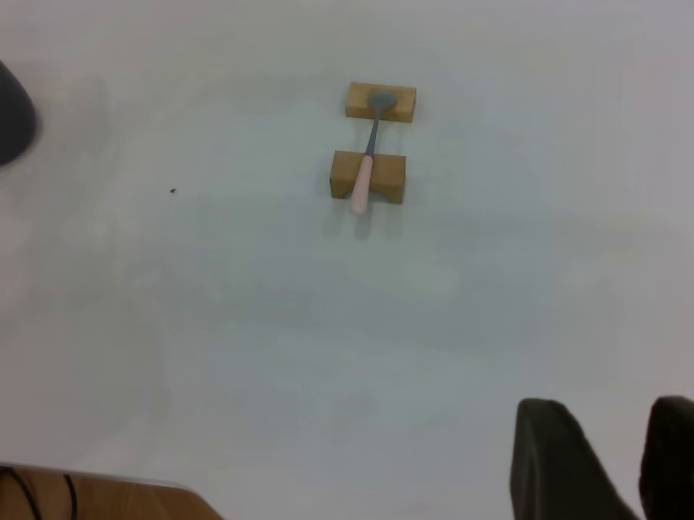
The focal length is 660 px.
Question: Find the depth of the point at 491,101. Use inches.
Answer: 23.9

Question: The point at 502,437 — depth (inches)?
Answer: 18.0

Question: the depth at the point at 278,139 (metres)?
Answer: 0.601

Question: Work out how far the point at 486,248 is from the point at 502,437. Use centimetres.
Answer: 15.2

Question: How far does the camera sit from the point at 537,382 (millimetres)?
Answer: 476

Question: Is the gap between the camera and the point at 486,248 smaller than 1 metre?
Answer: Yep.

